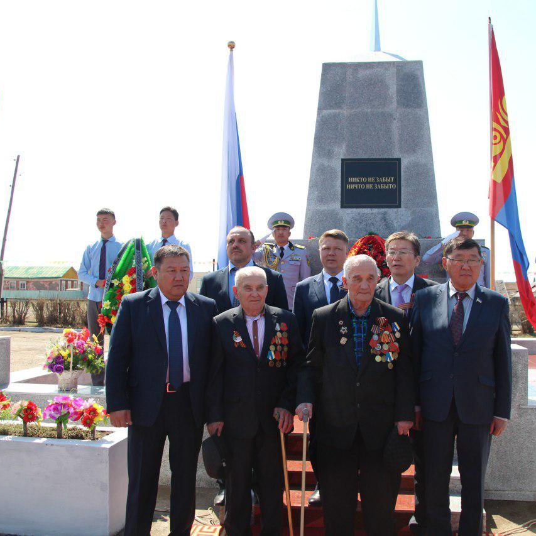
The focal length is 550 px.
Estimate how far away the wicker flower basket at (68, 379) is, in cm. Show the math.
Edges: (56, 373), (81, 373)
Actual span ≈ 20.9 cm
Span in the image = 81 − 56 = 25 px
Depth = focal length × actual span / span in the image = 550 × 20.9 / 25 = 459.8 cm
